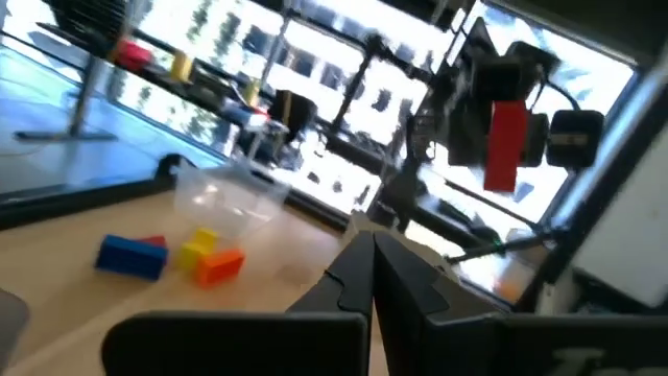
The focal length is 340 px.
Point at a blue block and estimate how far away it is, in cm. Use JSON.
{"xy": [130, 257], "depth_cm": 36.5}
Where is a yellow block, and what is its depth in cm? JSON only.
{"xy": [193, 252], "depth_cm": 42.1}
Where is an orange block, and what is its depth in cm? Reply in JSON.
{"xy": [219, 265], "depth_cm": 41.9}
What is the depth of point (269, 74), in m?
3.502
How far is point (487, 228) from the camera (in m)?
1.204
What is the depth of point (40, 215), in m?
0.380
